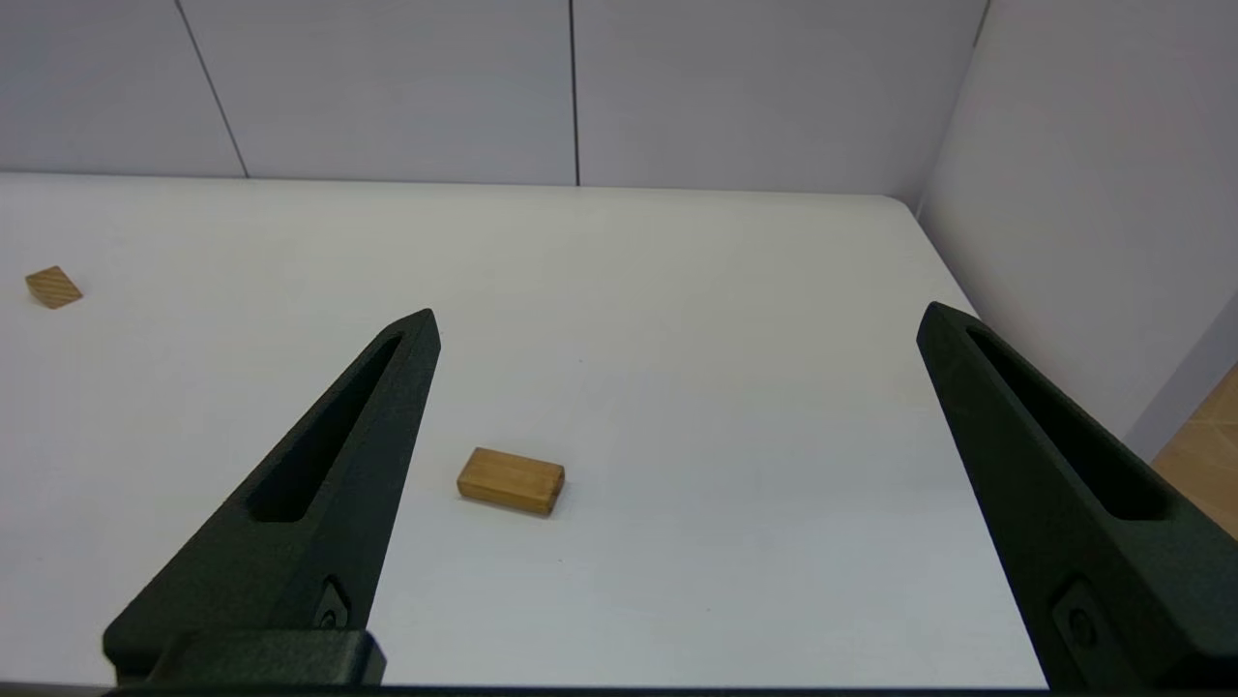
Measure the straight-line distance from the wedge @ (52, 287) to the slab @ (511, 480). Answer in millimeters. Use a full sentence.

The distance of the wedge @ (52, 287) from the slab @ (511, 480) is about 452 millimeters.

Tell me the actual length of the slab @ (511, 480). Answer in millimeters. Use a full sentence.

A ruler laid along the slab @ (511, 480) would read about 56 millimeters.

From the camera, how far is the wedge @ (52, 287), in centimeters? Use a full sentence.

The estimated depth of the wedge @ (52, 287) from the camera is 50.6 centimeters.

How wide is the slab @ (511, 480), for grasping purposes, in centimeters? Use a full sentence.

The width across the slab @ (511, 480) works out to 2.9 centimeters.

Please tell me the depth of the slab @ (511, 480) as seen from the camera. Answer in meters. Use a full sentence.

The camera sees the slab @ (511, 480) at a depth of 0.340 meters.

